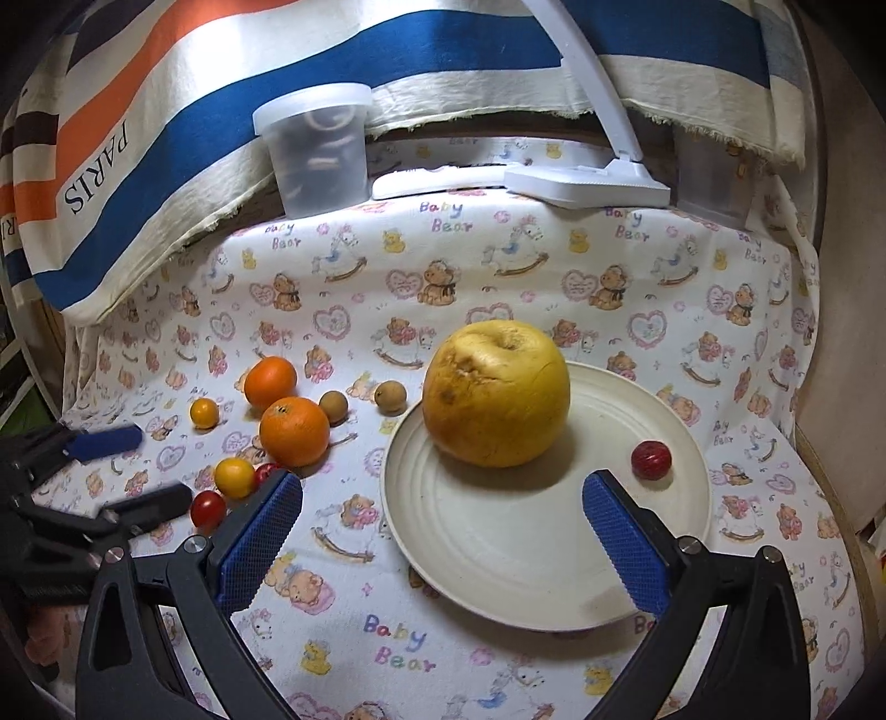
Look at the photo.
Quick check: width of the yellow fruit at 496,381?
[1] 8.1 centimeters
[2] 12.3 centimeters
[1]
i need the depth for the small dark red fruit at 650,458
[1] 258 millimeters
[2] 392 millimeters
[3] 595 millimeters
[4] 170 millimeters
[4]
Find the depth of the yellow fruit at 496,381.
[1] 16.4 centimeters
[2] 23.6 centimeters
[1]
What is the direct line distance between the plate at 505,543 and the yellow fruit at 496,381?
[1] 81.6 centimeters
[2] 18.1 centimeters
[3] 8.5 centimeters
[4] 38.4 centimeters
[3]
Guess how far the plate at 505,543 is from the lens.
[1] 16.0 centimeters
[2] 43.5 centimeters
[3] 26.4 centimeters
[1]
